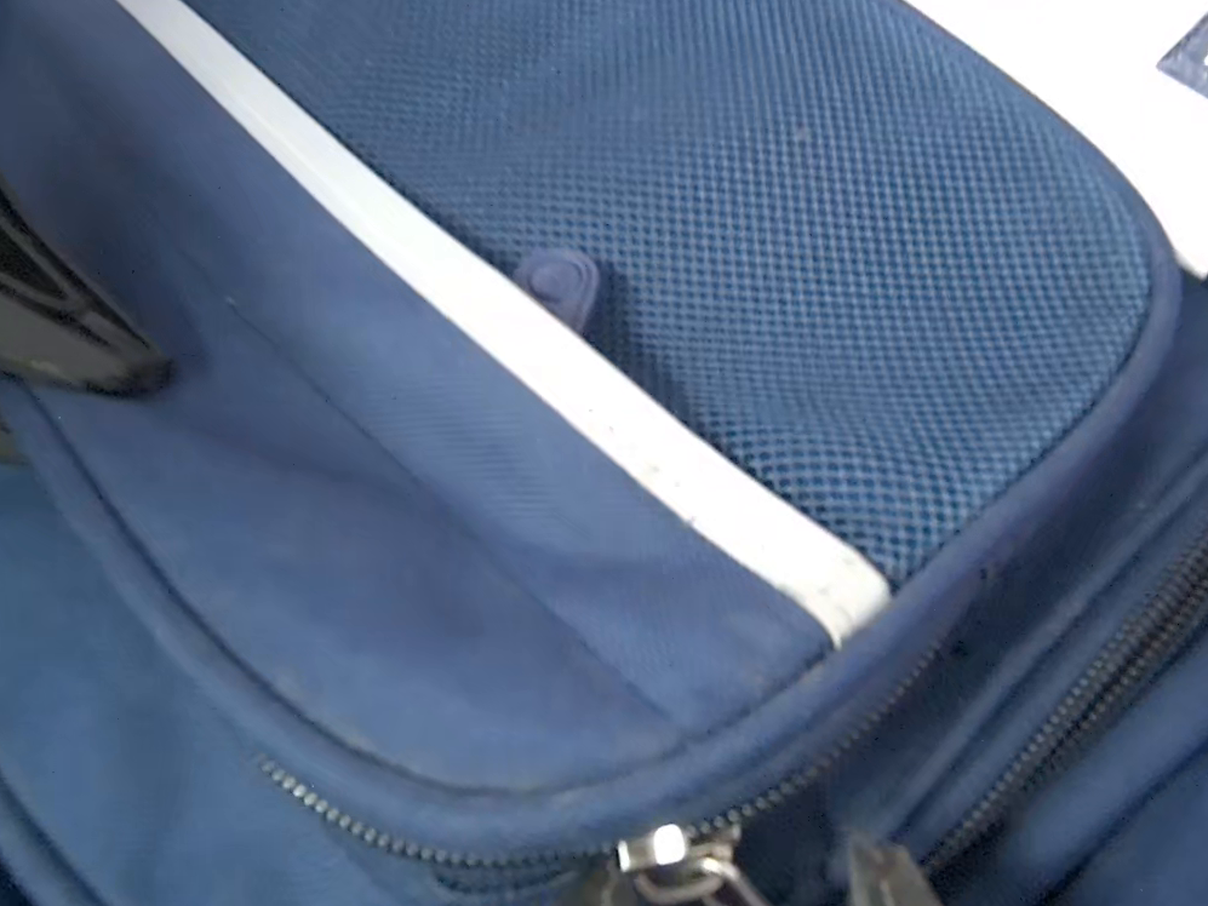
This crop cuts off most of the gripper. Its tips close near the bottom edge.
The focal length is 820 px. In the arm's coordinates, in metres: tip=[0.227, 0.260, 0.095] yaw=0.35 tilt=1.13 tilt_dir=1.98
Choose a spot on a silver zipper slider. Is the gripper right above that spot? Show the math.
Silver zipper slider: at (667, 853)
Where the gripper would land: (686, 890)
Gap right in the picture: about -0.002 m
Gap up in the picture: about 0.003 m
Picture right, in the arm's axes = (cos(yaw), sin(yaw)) = (cos(0.35), sin(0.35)) = (0.939, 0.343)
Picture up, in the arm's axes = (-sin(yaw), cos(yaw)) = (-0.343, 0.939)
Move = gap right * picture right + gap up * picture up = -0.002 * (0.939, 0.343) + 0.003 * (-0.343, 0.939) = (-0.003, 0.002) m
Goal = tip + move = (0.227, 0.260) + (-0.003, 0.002) = (0.224, 0.262) m
Distance to move = sqrt((-0.003)^2 + 0.002^2) = 0.004 m
Lined up (within 0.02 m)? 0.004 < 0.02, so yes
